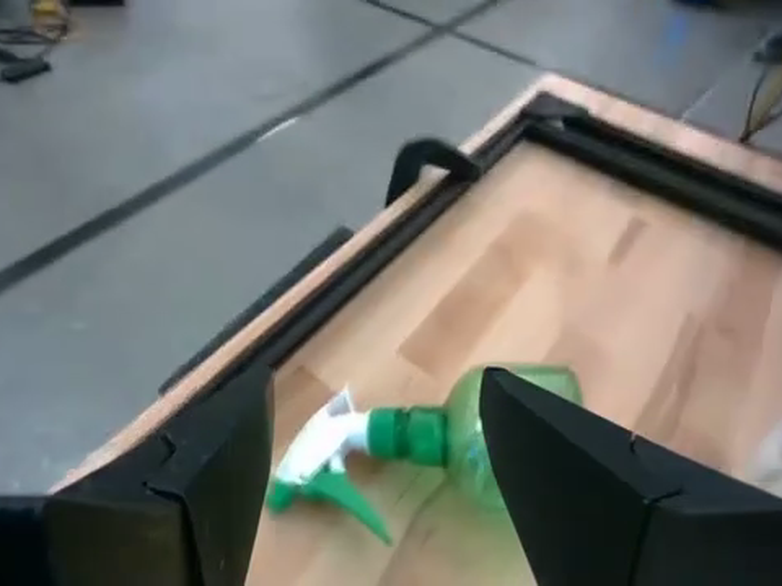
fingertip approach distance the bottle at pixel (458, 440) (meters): 0.142
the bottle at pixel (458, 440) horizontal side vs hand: right
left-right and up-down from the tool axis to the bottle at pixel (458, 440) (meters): right: 0.057; down: 0.112
